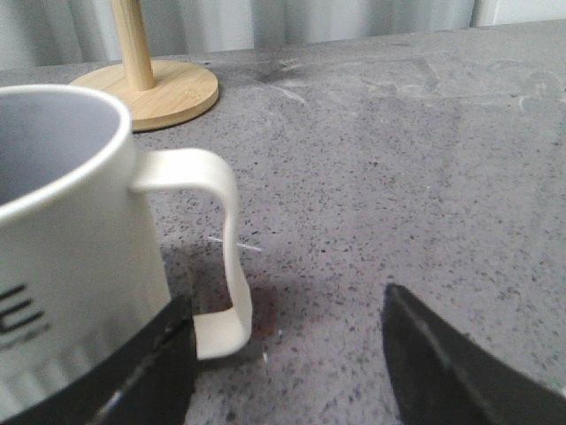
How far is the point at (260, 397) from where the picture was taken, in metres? Somewhere near 0.151 metres.
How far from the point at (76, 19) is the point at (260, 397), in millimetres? Around 483 millimetres, point to point.
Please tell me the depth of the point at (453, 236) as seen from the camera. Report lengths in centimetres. 21.7 centimetres.
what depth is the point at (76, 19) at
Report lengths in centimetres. It's 48.7 centimetres away.
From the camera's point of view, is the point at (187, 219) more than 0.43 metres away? nope
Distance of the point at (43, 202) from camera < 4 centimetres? nope
